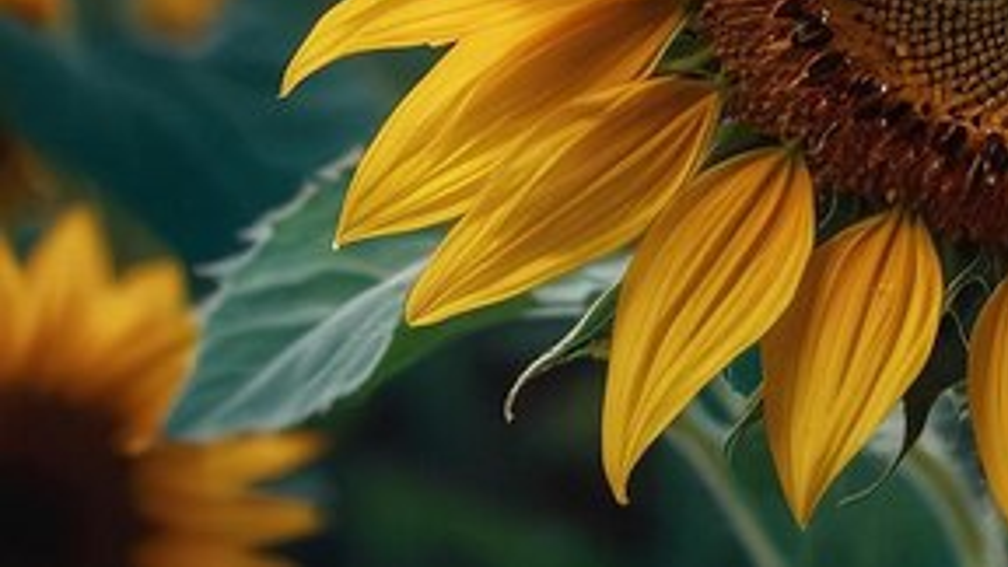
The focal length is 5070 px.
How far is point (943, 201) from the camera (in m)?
0.790
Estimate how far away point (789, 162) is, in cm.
79.4
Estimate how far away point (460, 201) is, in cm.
78.0
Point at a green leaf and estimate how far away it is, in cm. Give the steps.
Pixel: (320, 320)
Endpoints: (183, 386), (596, 274)
Size in the image = √((596 - 183)² + (386 - 274)²) = 428 px
Real size ≈ 7.3 cm
Distance = focal length · real size / size in the image = 5070 · 7.3 / 428 = 86.5 cm
